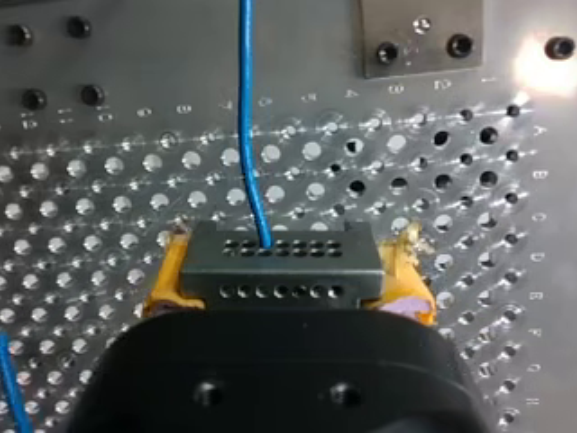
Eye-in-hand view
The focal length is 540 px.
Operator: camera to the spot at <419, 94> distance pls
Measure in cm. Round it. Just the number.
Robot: 25
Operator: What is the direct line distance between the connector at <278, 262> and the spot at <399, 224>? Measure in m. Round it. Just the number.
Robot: 0.15
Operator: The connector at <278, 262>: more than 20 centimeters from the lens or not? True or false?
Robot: false
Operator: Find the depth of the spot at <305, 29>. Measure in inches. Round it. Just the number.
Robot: 10
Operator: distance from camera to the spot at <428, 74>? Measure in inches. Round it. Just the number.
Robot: 10
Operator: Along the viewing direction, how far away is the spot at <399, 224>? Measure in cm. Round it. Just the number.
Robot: 26
